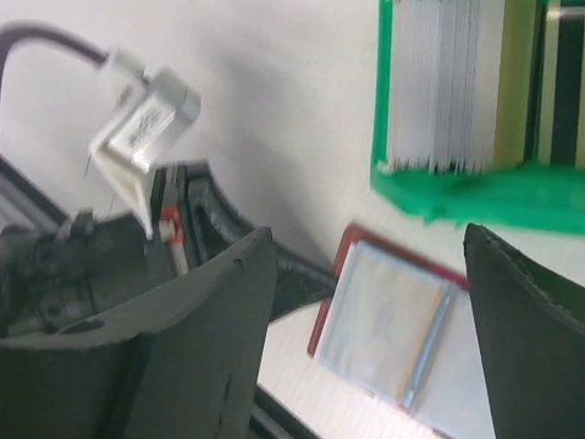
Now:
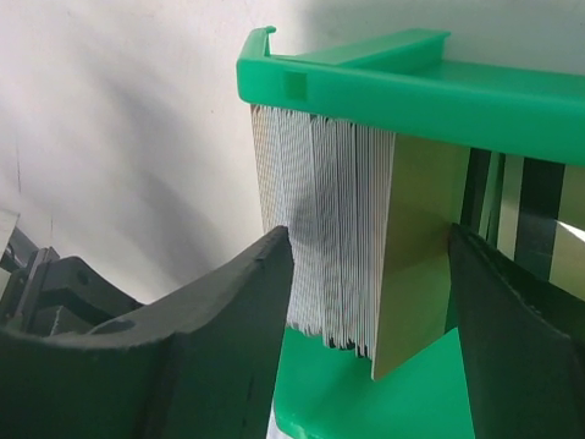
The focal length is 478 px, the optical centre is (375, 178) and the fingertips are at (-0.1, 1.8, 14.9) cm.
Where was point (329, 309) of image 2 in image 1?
[437, 143]
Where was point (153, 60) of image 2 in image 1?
[267, 29]
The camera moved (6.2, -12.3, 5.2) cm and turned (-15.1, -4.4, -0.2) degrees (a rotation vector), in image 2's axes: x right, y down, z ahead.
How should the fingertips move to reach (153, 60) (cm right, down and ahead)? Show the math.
Match in image 1: (267, 29)
Lens distortion: small
Corrected for the turn = (267, 29) rotated by (15.1, 4.4, 0.2) degrees = (295, -122)
Parallax in y = -122 - 60 = -182 px
Pixels from centre = -122 - 178 = -300 px
Depth = (focal length * move down - pixels from centre * move ahead) / parallax = (478 * (-12.3) - (-300) * 5.2) / (-182) = (-5879.4 - (-1560)) / (-182) = -4319.4 / (-182) = 23.7 cm
Right of the camera = (x - centre x) * depth / focal length = (153 - 375) * 23.7 / 478 = -11.0 cm
Down from the camera = (y - centre y) * depth / focal length = (60 - 178) * 23.7 / 478 = -5.9 cm
Offset = (right, down, depth) - fingertips = (-11.0, -5.9, 23.7) - (-0.1, 1.8, 14.9) = (-10.9, -7.7, 8.8) cm
Would closing now pinch that exact spot? no
